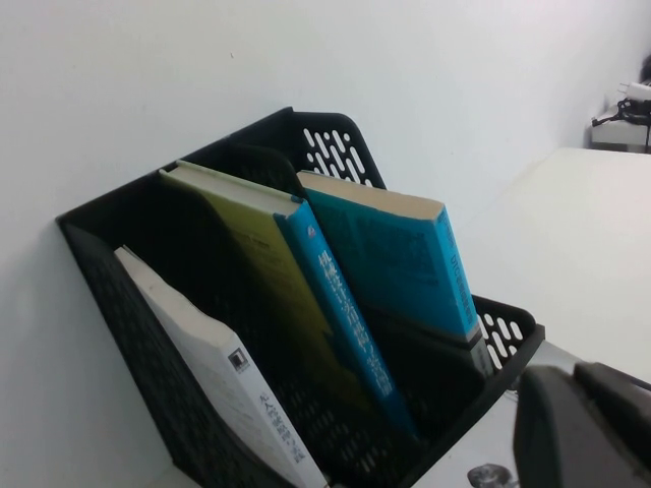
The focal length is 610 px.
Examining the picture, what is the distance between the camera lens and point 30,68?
1.455ft

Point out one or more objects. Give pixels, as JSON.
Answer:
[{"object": "stand", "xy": [123, 295]}, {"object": "book", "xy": [392, 249]}]

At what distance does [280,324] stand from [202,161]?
0.527 ft

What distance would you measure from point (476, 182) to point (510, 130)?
106mm

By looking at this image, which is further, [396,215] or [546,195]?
[546,195]

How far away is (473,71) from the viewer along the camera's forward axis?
2.691 ft

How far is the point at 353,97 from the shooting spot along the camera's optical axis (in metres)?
0.673

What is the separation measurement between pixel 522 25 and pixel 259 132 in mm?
505

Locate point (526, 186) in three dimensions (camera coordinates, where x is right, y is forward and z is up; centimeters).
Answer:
(31.9, 96.3, 10.3)

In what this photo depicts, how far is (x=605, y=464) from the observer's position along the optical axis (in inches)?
2.97

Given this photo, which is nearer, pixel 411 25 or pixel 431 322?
pixel 431 322

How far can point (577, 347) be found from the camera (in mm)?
623

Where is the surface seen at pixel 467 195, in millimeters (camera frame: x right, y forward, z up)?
(204, 864, 80)

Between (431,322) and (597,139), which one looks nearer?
(431,322)

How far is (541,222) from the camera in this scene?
2.808ft

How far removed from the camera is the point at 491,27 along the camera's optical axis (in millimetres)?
830

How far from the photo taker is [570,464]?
7.6 cm

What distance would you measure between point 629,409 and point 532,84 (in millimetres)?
927
